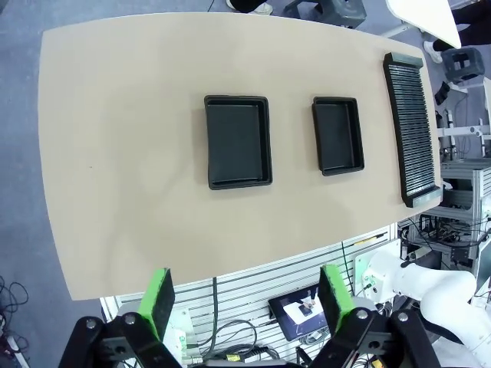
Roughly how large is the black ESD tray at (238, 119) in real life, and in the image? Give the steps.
True span ≈ 19.1 cm
Edge pixels: (236, 96), (240, 187)
Span in the image = √((240 − 236)² + (187 − 96)²) = 91 px
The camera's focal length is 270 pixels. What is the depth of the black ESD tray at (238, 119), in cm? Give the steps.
Distance from the camera = focal length × true span ÷ span in the image = 270 × 19.1 ÷ 91 = 56.7 cm
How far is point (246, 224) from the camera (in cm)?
60.6
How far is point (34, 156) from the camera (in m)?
1.12
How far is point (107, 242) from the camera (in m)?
0.51
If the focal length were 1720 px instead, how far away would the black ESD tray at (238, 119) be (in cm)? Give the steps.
Distance from the camera = focal length × true span ÷ span in the image = 1720 × 19.1 ÷ 91 = 361.0 cm
